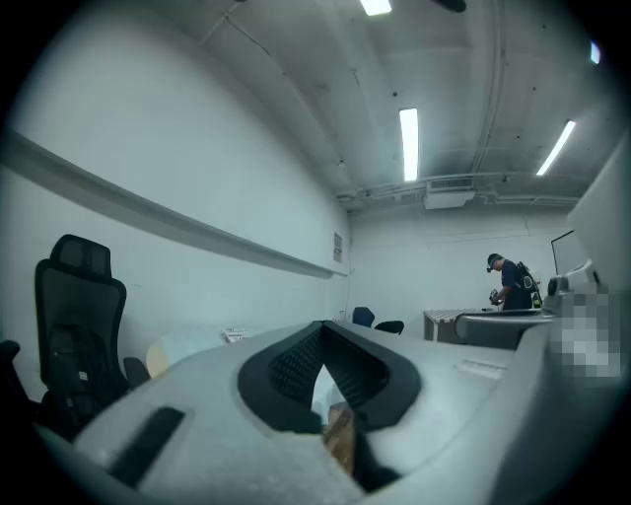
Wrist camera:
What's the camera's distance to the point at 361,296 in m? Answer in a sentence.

The point at 361,296 sits about 3.3 m away.

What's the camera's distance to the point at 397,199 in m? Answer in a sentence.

The point at 397,199 sits about 3.1 m away.

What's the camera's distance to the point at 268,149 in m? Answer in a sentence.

The point at 268,149 sits about 1.5 m away.

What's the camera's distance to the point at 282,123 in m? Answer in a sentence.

The point at 282,123 sits about 1.6 m away.

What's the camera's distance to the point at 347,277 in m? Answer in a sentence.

The point at 347,277 sits about 3.5 m away.

